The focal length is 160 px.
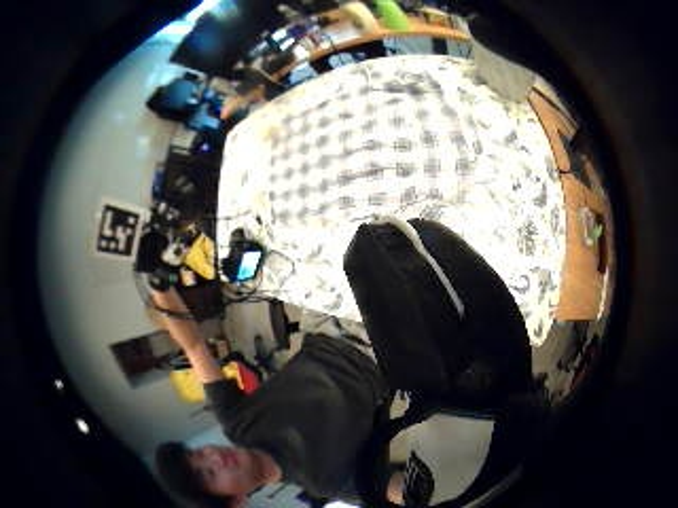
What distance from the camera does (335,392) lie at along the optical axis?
42.1 cm

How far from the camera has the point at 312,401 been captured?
38.6 cm
